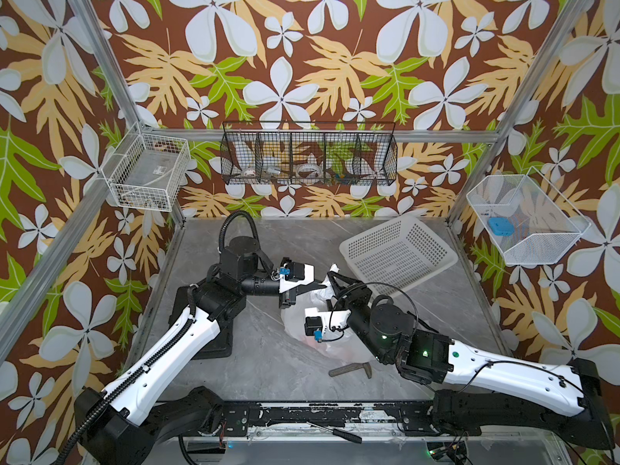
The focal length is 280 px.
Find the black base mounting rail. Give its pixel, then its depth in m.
(416, 413), 0.766 m
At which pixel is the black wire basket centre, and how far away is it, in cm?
(272, 152), 100.9 cm
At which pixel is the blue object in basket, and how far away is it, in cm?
(500, 226), 84.1 cm
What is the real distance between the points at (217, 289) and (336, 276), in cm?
25.1
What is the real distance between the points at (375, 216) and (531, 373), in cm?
89.8
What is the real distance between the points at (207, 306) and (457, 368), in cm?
43.6
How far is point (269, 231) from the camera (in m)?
1.192
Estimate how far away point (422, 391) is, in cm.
80.7
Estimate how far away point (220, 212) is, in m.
1.252
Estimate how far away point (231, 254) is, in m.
0.512
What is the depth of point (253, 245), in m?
0.542
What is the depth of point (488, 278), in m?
1.033
